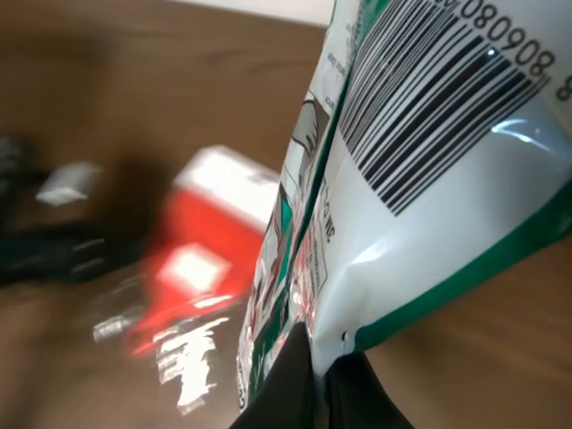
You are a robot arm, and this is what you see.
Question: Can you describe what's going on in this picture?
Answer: Dark gripper fingers at the bottom edge are pinching a shiny white and green package with a barcode on it. Behind it, out of focus, are a red and white item, some shiny clear or silvery material and a dark object on the left. They all appear to be on a brown surface.

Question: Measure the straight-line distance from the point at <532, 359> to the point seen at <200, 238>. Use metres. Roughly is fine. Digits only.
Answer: 0.38

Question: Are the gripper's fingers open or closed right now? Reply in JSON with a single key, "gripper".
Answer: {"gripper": "closed"}

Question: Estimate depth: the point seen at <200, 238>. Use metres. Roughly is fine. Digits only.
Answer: 0.49

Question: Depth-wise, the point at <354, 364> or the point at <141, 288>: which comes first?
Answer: point at <354, 364>

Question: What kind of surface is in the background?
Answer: It's a brown surface that looks like wood, though it's blurry.

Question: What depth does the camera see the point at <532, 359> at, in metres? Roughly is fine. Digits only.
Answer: 0.35

